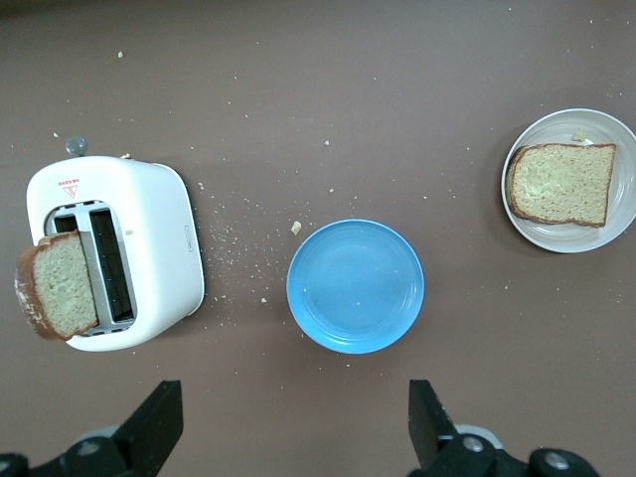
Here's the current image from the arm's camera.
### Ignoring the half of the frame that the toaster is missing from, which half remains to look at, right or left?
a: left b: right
a

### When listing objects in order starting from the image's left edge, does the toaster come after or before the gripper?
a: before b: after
a

